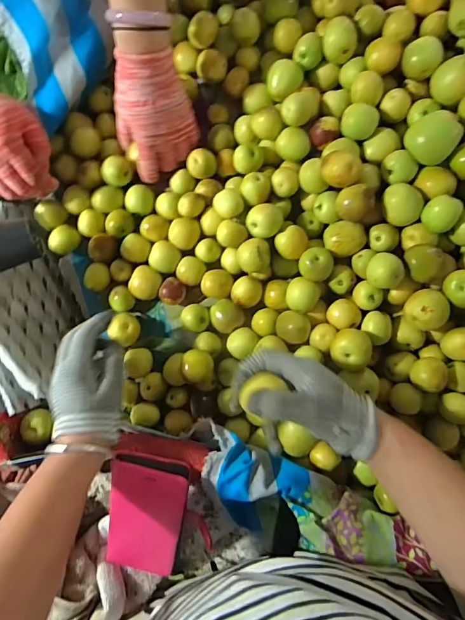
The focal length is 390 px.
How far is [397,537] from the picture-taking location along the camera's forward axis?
40.0 centimetres

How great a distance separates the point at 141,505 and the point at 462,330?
0.381 m

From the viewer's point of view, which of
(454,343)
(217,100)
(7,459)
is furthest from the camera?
(217,100)

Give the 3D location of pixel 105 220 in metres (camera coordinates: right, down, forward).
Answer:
(-0.160, -0.113, 0.499)

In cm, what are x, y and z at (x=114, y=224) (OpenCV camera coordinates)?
(-14.8, -10.6, 49.1)

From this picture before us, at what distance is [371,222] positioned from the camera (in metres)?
0.451

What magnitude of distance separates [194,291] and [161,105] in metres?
0.216

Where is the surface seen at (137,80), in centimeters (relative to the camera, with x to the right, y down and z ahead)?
(-10.1, -24.4, 42.0)

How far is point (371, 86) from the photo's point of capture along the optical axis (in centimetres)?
42.7

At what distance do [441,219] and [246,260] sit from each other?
8.11 inches

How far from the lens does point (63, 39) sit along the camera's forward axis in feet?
1.509

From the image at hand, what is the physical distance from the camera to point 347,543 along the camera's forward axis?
39.2cm

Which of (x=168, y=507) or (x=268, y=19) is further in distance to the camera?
(x=268, y=19)

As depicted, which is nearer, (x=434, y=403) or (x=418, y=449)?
(x=418, y=449)

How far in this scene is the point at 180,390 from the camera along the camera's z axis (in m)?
0.477

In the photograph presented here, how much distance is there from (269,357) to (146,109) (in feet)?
0.990

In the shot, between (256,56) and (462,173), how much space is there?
284mm

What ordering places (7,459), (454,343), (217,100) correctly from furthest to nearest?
1. (217,100)
2. (7,459)
3. (454,343)

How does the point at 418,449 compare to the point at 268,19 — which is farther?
the point at 268,19

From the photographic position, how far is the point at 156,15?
0.398 m

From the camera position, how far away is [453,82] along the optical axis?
401 millimetres

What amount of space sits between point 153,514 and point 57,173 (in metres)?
0.428

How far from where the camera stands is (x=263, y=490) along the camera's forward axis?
39.9 centimetres
